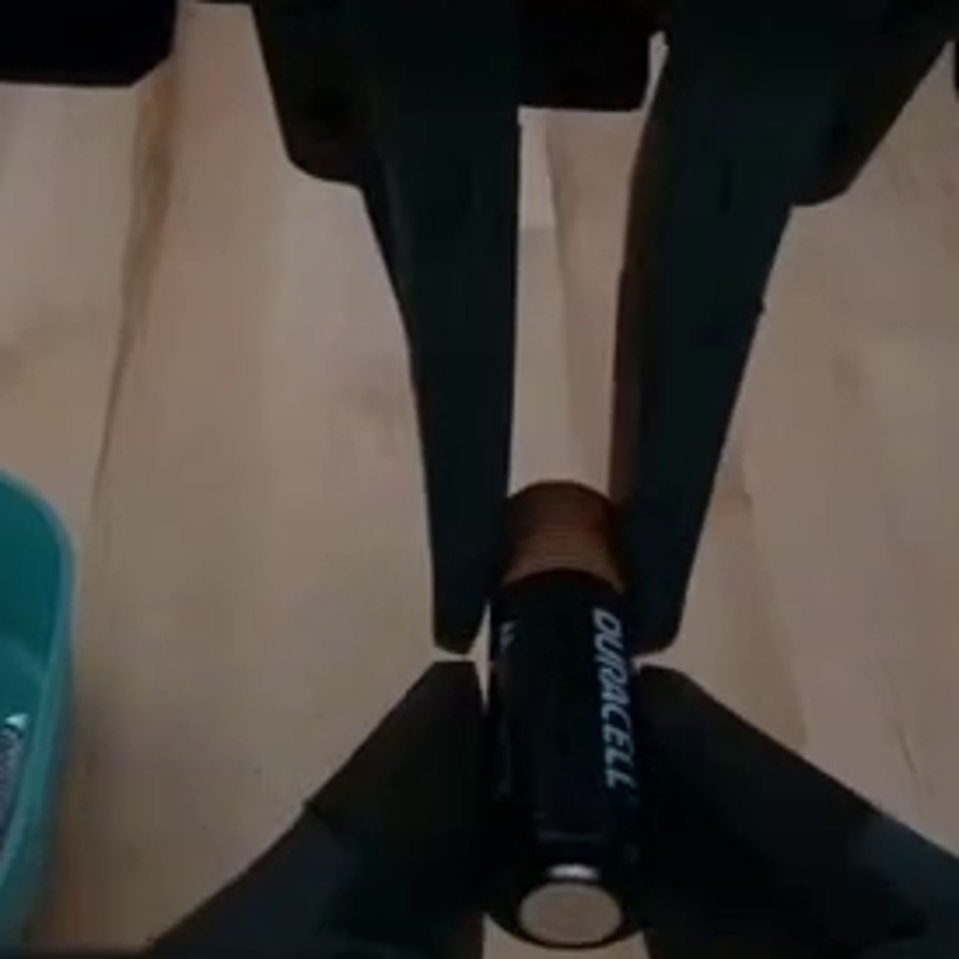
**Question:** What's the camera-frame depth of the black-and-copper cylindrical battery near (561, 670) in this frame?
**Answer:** 9.8 centimeters

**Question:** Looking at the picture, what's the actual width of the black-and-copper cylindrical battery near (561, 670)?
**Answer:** 1.1 centimeters

